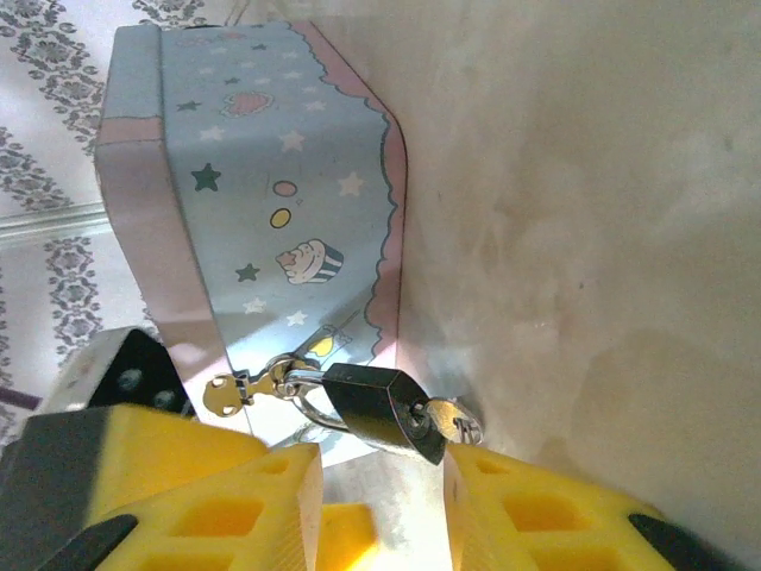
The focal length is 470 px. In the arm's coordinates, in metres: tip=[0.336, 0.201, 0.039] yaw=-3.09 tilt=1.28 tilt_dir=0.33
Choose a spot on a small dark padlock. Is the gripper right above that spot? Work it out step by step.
Small dark padlock: pixel (376, 406)
Going straight down, the gripper lands at: (514, 427)
Error right in the image ≈ -0.027 m
Error up in the image ≈ -0.020 m, after correcting for the viewing angle (in raw pixels, the point is above the landing spot)
Image right, in the arm's axes = (cos(yaw), sin(yaw)) = (cos(-3.09), sin(-3.09)) = (-0.999, -0.052)
Image up, in the arm's axes = (-sin(yaw), cos(yaw)) = (0.052, -0.999)
Move = error right × image right + error up × image up = -0.027 × (-0.999, -0.052) + (-0.020) × (0.052, -0.999) = (0.026, 0.021) m
Target = tip + move = (0.336, 0.201) + (0.026, 0.021) = (0.362, 0.222) m
Length of the move = √(0.026² + 0.021²) = 0.033 m
Lined up (within 0.02 m)? 0.033 ≥ 0.02, so no
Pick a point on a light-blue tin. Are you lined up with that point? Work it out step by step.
Light-blue tin: pixel (274, 201)
Going straight down, the gripper lands at: (514, 427)
Error right in the image ≈ -0.065 m
Error up in the image ≈ 0.026 m
Image right, in the arm's axes = (cos(yaw), sin(yaw)) = (cos(-3.09), sin(-3.09)) = (-0.999, -0.052)
Image up, in the arm's axes = (-sin(yaw), cos(yaw)) = (0.052, -0.999)
Move = error right × image right + error up × image up = -0.065 × (-0.999, -0.052) + 0.026 × (0.052, -0.999) = (0.066, -0.023) m
Target = tip + move = (0.336, 0.201) + (0.066, -0.023) = (0.402, 0.178) m
Length of the move = √(0.066² + (-0.023)²) = 0.070 m
Lined up (within 0.02 m)? 0.070 ≥ 0.02, so no
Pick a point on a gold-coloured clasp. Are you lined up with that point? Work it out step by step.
Gold-coloured clasp: pixel (222, 395)
Going straight down, the gripper lands at: (514, 427)
Error right in the image ≈ -0.062 m
Error up in the image ≈ -0.042 m, after correcting for the viewing angle (in raw pixels, the point is above the landing spot)
Image right, in the arm's axes = (cos(yaw), sin(yaw)) = (cos(-3.09), sin(-3.09)) = (-0.999, -0.052)
Image up, in the arm's axes = (-sin(yaw), cos(yaw)) = (0.052, -0.999)
Move = error right × image right + error up × image up = -0.062 × (-0.999, -0.052) + (-0.042) × (0.052, -0.999) = (0.060, 0.045) m
Target = tip + move = (0.336, 0.201) + (0.060, 0.045) = (0.396, 0.246) m
Length of the move = √(0.060² + 0.045²) = 0.075 m
Lined up (within 0.02 m)? 0.075 ≥ 0.02, so no
